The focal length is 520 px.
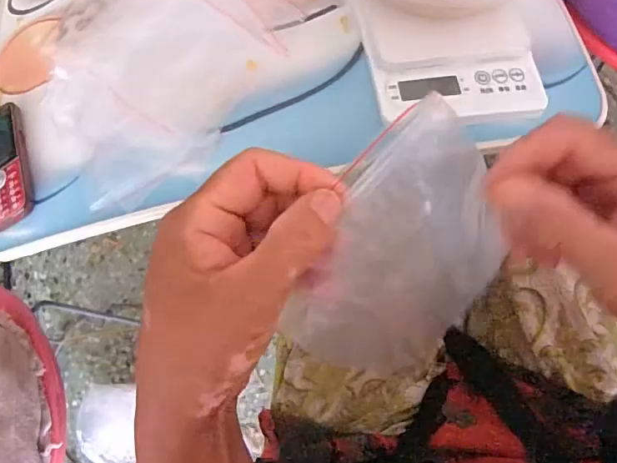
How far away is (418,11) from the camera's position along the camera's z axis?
1.193 ft

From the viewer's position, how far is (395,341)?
376 mm

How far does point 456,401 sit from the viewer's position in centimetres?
37.5

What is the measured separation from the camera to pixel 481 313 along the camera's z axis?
0.459 m

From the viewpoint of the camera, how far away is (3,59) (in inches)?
19.11

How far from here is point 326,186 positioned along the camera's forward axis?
0.226 metres

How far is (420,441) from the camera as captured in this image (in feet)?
1.135

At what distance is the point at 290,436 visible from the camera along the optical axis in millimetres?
362
